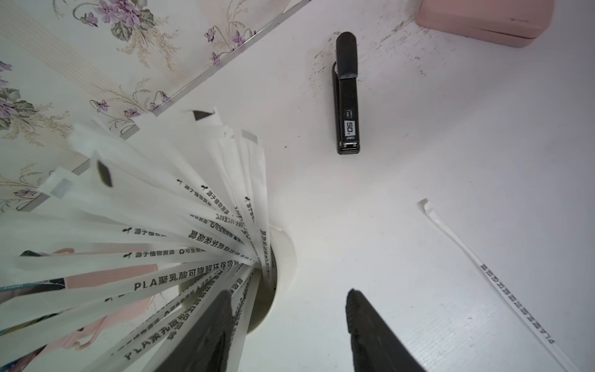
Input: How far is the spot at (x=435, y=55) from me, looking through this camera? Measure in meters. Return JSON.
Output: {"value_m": 0.32}
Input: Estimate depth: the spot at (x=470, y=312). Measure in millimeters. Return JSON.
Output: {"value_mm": 242}
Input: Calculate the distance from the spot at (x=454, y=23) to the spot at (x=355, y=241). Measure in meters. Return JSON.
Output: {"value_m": 0.34}
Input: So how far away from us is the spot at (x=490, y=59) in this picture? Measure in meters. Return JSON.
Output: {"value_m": 0.31}
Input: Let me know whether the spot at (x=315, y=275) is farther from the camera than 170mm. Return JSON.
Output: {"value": true}
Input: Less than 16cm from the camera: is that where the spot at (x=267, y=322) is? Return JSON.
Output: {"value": false}
